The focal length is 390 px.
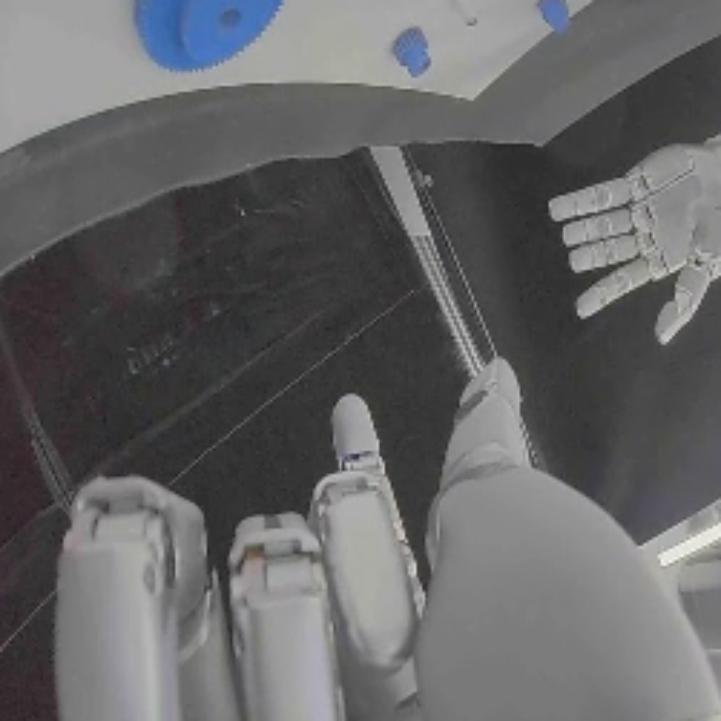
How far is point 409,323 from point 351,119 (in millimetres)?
611

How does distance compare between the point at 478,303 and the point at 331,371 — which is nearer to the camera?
the point at 331,371

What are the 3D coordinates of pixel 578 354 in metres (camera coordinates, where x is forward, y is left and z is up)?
(0.961, -0.593, 0.033)

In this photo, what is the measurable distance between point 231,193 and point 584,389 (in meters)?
0.958

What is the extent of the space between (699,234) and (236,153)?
359mm

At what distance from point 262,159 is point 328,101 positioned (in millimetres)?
57

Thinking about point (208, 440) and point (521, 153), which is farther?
point (521, 153)

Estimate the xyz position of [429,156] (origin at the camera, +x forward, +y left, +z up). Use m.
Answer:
(1.045, -0.170, 0.461)

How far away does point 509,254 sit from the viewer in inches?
39.34

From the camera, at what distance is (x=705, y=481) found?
833 millimetres

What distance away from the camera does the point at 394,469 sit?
2.642 feet

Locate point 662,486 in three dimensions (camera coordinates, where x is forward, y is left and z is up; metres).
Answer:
(0.901, -0.906, -0.273)

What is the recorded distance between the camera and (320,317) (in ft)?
2.631

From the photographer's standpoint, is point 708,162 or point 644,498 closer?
point 708,162

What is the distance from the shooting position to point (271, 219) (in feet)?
2.558

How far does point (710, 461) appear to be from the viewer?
817mm

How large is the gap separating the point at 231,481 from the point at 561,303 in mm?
873

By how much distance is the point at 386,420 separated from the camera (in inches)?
32.36

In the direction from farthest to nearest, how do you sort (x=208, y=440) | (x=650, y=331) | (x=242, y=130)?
(x=650, y=331) → (x=208, y=440) → (x=242, y=130)

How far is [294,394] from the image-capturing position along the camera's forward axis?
29.34 inches

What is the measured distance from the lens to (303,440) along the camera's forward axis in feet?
2.409

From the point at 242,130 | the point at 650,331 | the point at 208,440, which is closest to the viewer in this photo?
the point at 242,130

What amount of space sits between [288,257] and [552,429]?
80.7 cm
